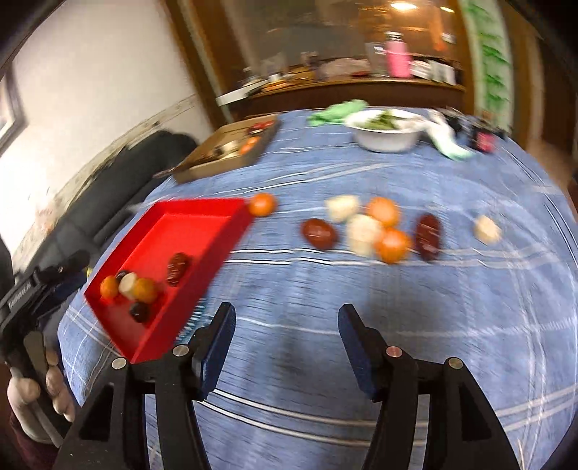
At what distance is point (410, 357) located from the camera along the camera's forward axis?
0.219 ft

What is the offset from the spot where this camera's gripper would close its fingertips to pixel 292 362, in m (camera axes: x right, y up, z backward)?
(0.004, -0.051, -0.027)

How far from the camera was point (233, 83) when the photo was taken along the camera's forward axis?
1.013 meters

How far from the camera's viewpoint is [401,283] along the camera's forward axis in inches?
6.85

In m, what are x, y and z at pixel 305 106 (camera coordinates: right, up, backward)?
(0.084, 0.608, -0.799)

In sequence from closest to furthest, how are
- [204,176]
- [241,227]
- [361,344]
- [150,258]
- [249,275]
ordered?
[361,344]
[249,275]
[241,227]
[150,258]
[204,176]

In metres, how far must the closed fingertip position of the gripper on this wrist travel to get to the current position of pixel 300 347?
0.054

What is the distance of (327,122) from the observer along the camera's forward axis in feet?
1.649

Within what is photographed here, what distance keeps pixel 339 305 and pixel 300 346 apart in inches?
1.88

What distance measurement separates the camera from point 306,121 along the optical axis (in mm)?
553

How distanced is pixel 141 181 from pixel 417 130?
4.237ft

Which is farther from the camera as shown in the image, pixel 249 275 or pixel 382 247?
pixel 249 275

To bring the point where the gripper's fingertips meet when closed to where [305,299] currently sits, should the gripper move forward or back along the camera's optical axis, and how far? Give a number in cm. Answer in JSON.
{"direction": "forward", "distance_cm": 6.4}

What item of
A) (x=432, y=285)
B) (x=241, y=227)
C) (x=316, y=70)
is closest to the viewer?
(x=432, y=285)

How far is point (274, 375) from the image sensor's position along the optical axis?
0.152 m

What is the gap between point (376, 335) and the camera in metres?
0.082

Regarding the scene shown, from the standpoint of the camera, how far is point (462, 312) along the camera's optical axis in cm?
13.5

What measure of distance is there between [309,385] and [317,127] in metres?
0.547

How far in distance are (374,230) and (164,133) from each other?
1.404m

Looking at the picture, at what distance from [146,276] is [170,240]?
0.232 ft

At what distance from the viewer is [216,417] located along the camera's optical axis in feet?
0.441

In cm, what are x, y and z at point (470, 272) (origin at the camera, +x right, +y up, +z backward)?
(17.3, -2.2, -15.4)

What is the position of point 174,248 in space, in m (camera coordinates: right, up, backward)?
(-0.167, 0.002, -0.304)

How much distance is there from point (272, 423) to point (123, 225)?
1225 millimetres

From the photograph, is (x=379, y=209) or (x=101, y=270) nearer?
(x=379, y=209)

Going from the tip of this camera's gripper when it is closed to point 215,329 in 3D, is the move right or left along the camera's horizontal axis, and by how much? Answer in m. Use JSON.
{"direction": "left", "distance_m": 0.031}

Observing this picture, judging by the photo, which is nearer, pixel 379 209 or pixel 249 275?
pixel 379 209
